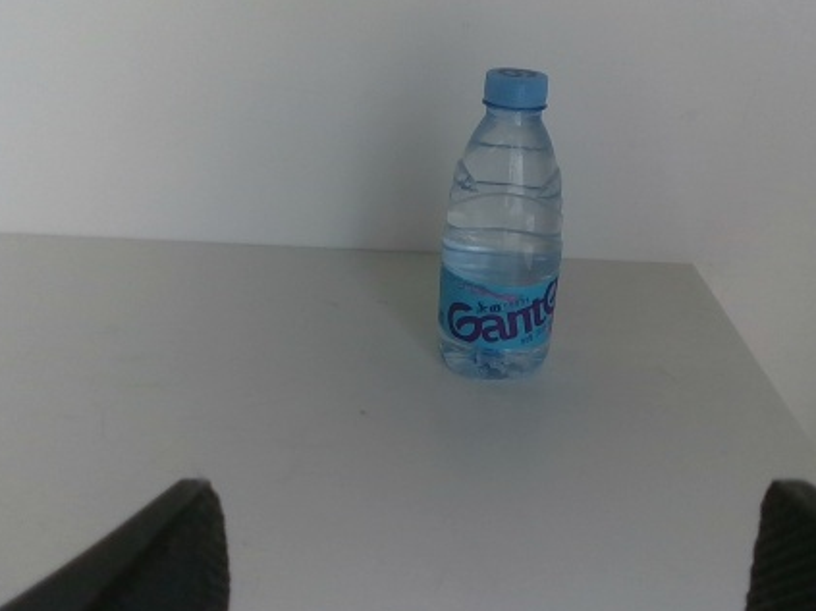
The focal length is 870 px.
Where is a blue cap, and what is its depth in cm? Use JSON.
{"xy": [516, 85], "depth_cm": 45.9}
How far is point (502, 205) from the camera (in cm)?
47.0
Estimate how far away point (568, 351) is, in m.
0.547
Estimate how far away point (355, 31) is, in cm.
58.9
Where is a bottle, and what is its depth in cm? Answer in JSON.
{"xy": [502, 216], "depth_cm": 47.0}
